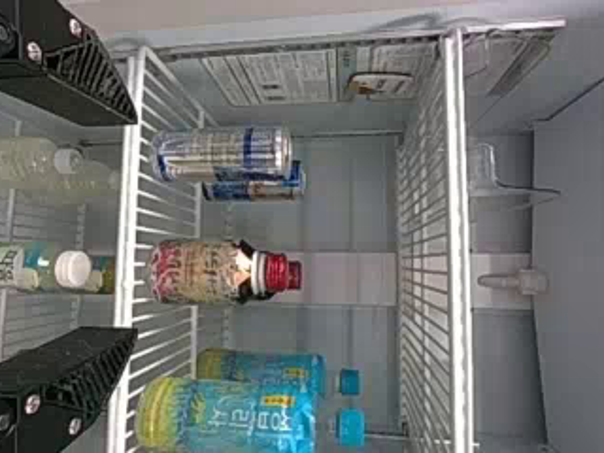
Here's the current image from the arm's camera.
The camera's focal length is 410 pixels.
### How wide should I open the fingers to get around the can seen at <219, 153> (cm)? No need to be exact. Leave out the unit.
5

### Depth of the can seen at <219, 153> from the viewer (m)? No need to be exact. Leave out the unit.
0.38

